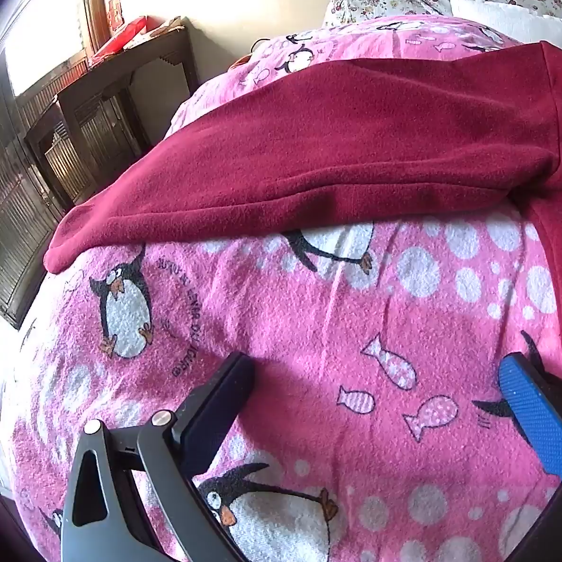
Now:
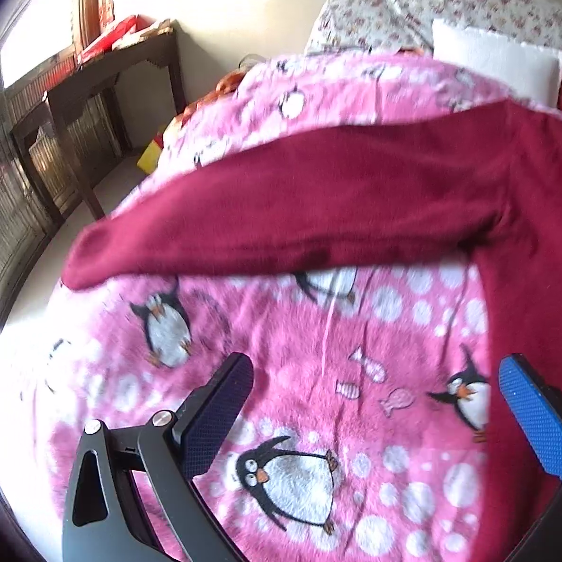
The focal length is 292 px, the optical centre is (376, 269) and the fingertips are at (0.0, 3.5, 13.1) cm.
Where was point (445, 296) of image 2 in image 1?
[498, 262]
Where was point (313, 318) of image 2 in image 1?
[310, 294]
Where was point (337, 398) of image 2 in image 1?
[339, 413]
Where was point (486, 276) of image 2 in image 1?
[549, 235]
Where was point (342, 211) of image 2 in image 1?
[354, 150]
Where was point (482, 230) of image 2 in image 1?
[537, 176]
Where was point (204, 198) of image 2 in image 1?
[187, 153]
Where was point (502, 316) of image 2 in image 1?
out of view
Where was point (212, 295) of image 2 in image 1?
[180, 265]
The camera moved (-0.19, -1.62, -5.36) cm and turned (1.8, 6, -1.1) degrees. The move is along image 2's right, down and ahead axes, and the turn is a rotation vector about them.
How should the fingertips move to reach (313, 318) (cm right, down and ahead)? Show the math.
Match in image 1: (310, 294)
Lens distortion: small
With the camera's turn undone = (310, 294) rotated by (-1.8, -6, 1.1) degrees = (276, 303)
Shift in x = 276 - 313 = -37 px
Pixels from centre = 276 - 376 = -100 px
Depth = (focal length · move right - pixels from centre · move ahead) / shift = (292 · (-0.19) - (-100) · (-5.36)) / (-37) = (-55.48 - 536) / (-37) = -591.48 / (-37) = 16.0 cm
Right of the camera ≈ -3.6 cm
Down from the camera ≈ 2.8 cm
Offset = (right, down, depth) - fingertips = (-3.6, 2.8, 16.0) - (0.0, 3.5, 13.1) = (-3.6, -0.7, 2.9) cm
Between the fingers? no
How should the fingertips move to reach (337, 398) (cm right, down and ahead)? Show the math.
Match in image 1: (339, 413)
Lens distortion: significant, but it mostly cancels in the depth
With the camera's turn undone = (339, 413) rotated by (-1.8, -6, 1.1) degrees = (304, 427)
Shift in x = 304 - 337 = -33 px
Pixels from centre = 304 - 376 = -72 px
Depth = (focal length · move right - pixels from centre · move ahead) / shift = (292 · (-0.19) - (-72) · (-5.36)) / (-33) = (-55.48 - 385.92) / (-33) = -441.4 / (-33) = 13.4 cm
Right of the camera ≈ -1.9 cm
Down from the camera ≈ 6.4 cm
Offset = (right, down, depth) - fingertips = (-1.9, 6.4, 13.4) - (0.0, 3.5, 13.1) = (-1.9, 2.9, 0.3) cm
Between the fingers? no
